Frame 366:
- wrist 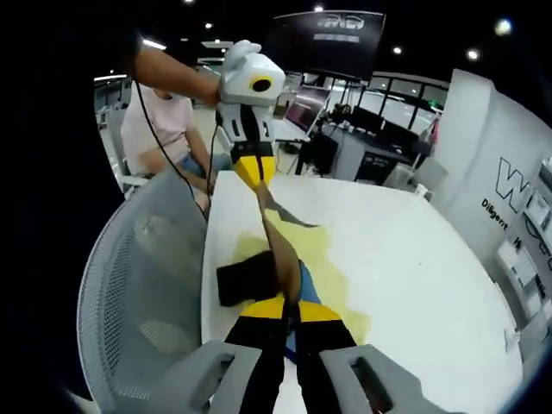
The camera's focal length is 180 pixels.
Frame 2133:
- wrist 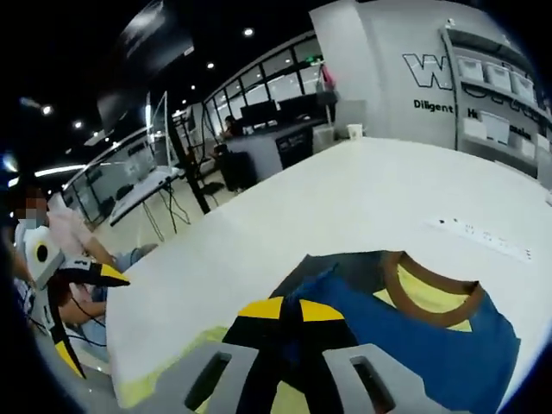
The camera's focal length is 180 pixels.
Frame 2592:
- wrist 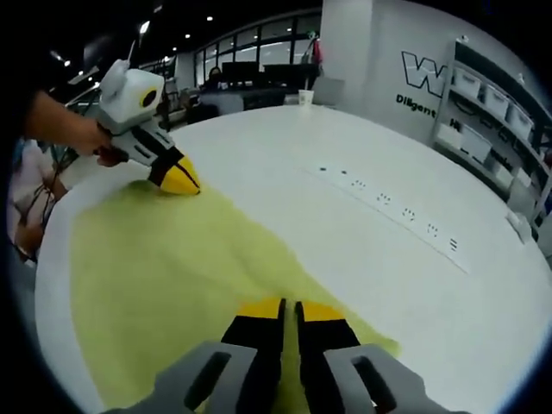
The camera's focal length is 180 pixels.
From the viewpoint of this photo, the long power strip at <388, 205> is 22.1 cm away.
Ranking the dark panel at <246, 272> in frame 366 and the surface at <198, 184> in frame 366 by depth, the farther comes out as the surface at <198, 184> in frame 366.
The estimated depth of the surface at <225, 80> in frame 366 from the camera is 16.7 cm.
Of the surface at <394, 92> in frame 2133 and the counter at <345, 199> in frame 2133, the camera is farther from the surface at <394, 92> in frame 2133.
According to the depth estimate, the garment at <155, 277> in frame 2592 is 12.1 cm from the camera.
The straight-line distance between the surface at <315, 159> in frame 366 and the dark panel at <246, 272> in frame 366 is 279.9 cm.
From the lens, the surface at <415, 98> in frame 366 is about 249.6 cm away.
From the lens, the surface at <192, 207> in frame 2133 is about 258.2 cm away.
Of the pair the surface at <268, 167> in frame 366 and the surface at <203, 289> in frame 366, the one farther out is the surface at <203, 289> in frame 366.
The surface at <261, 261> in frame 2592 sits 14.1 cm from the camera.
